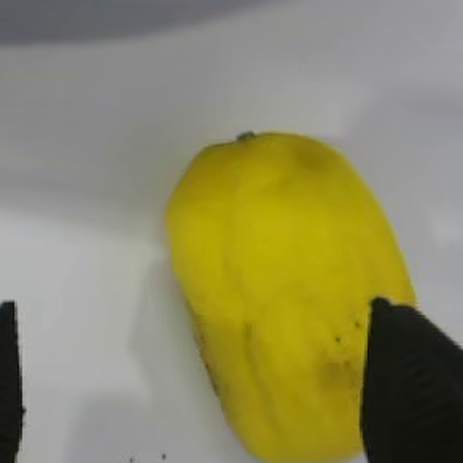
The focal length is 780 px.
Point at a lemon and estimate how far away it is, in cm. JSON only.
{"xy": [282, 242], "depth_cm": 14.3}
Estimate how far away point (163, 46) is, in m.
0.19
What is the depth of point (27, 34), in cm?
17.8
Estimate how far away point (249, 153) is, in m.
0.15
